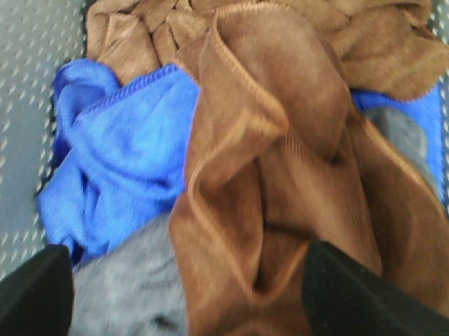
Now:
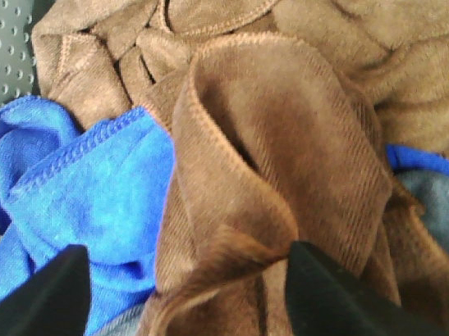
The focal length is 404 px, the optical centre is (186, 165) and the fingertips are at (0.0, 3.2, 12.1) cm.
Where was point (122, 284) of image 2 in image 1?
[156, 194]
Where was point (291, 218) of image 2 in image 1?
[285, 117]
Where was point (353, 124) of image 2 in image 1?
[324, 57]
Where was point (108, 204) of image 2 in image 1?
[146, 134]
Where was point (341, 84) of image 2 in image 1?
[316, 35]
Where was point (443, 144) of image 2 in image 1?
[390, 83]
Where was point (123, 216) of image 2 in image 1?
[157, 141]
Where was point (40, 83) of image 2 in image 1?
[88, 54]
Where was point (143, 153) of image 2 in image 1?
[172, 97]
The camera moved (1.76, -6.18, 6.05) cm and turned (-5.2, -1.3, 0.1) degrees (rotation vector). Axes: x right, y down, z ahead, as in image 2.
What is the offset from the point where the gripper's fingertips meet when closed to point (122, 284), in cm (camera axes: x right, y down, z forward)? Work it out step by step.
In image 1: (156, 194)
Lens distortion: small
Without the rotation = (156, 194) rotated by (5.2, 1.3, -0.1) degrees = (165, 157)
Shift in y = 157 − 284 = -127 px
Pixels from centre = 157 − 165 = -8 px
Depth = (focal length × move down − pixels from centre × move ahead) ÷ shift = (404 × (-6.18) − (-8) × 6.05) ÷ (-127) = (-2496.72 − (-48.4)) ÷ (-127) = -2448.32 ÷ (-127) = 19.3 cm
Right of the camera = (x − centre x) × depth ÷ focal length = (122 − 186) × 19.3 ÷ 404 = -3.1 cm
Down from the camera = (y − centre y) × depth ÷ focal length = (284 − 165) × 19.3 ÷ 404 = 5.7 cm
From the fingertips = (right, down, depth) − fingertips = (-3.1, 5.7, 19.3) − (0.0, 3.2, 12.1) = (-3.1, 2.5, 7.2) cm
Between the fingers? no
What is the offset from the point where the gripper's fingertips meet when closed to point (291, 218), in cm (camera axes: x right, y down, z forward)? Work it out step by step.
In image 1: (285, 117)
Lens distortion: small
Without the rotation = (285, 117) rotated by (5.2, 1.3, -0.1) degrees = (296, 79)
Shift in y = 79 − 218 = -139 px
Pixels from centre = 79 − 165 = -86 px
Depth = (focal length × move down − pixels from centre × move ahead) ÷ shift = (404 × (-6.18) − (-86) × 6.05) ÷ (-139) = (-2496.72 − (-520.3)) ÷ (-139) = -1976.42 ÷ (-139) = 14.2 cm
Right of the camera = (x − centre x) × depth ÷ focal length = (291 − 186) × 14.2 ÷ 404 = 3.7 cm
Down from the camera = (y − centre y) × depth ÷ focal length = (218 − 165) × 14.2 ÷ 404 = 1.9 cm
From the fingertips = (right, down, depth) − fingertips = (3.7, 1.9, 14.2) − (0.0, 3.2, 12.1) = (3.7, -1.3, 2.1) cm
Between the fingers? no
